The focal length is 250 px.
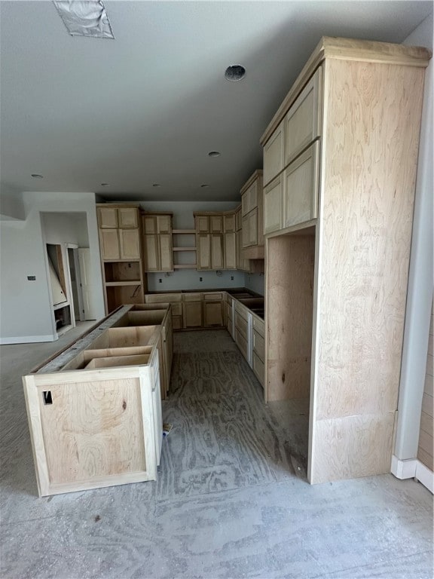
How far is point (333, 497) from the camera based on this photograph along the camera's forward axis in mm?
1562

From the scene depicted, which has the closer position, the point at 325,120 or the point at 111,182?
the point at 325,120

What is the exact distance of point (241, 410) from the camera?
248cm

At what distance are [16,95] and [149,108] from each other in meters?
0.97

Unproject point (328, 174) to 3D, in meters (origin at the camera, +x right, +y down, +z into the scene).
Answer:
(0.62, -0.64, 1.38)

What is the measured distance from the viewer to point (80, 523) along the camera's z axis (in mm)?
1444

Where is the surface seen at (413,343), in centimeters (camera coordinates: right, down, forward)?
(123, 34, 155)

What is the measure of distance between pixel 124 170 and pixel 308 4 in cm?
289

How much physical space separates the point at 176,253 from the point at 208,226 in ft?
3.17

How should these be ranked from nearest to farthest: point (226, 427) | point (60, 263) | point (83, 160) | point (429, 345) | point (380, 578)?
point (380, 578), point (429, 345), point (226, 427), point (83, 160), point (60, 263)

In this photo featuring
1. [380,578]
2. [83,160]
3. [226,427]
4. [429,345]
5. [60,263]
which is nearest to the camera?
[380,578]

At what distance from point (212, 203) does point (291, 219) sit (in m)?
4.14

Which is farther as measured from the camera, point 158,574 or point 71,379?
point 71,379

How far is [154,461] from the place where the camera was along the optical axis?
1.70 metres

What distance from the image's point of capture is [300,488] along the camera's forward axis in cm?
162

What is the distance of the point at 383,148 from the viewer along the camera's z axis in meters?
1.40

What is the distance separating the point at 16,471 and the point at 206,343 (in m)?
2.93

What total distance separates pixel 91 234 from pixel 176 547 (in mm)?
4685

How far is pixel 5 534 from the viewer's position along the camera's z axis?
1.40m

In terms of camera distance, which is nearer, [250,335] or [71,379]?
[71,379]

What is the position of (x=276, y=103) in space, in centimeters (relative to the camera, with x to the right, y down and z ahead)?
(49, -153, 204)

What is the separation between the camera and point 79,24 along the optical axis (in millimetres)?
1318

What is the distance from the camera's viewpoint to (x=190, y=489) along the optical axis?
1.65 metres
